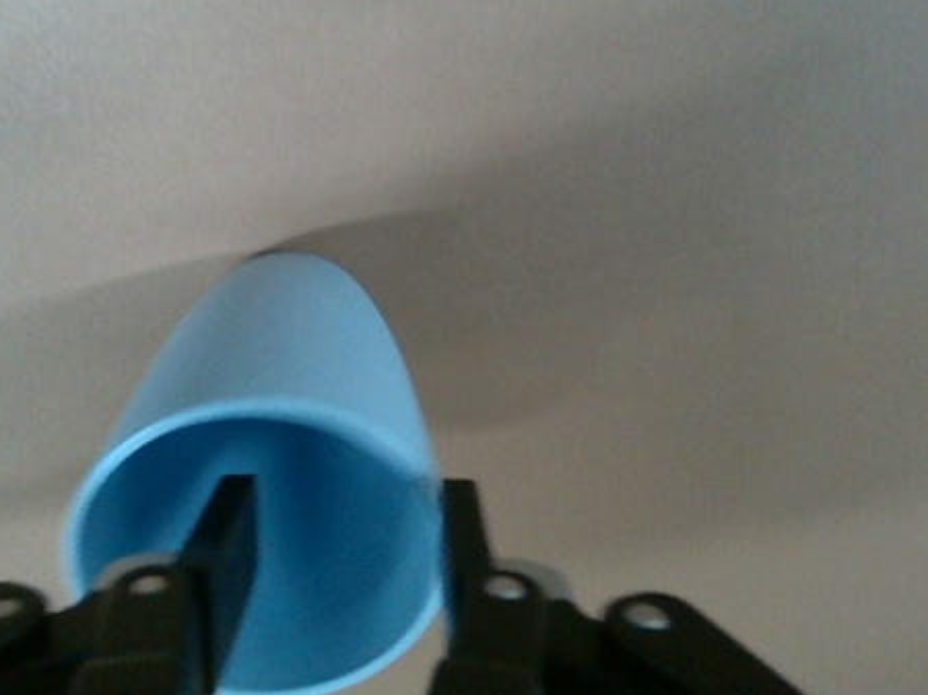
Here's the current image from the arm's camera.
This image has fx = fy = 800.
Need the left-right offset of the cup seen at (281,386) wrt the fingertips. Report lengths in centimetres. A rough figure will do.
left by 1
